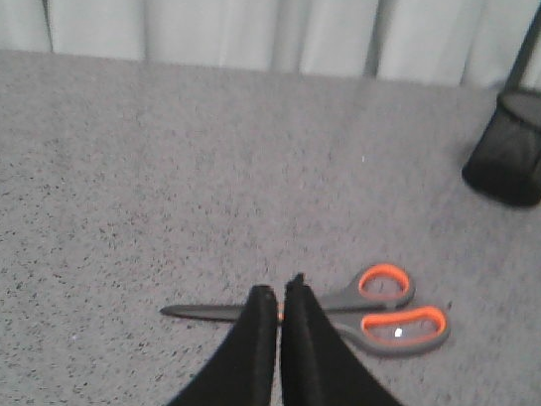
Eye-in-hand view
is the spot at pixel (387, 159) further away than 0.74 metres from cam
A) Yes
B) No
B) No
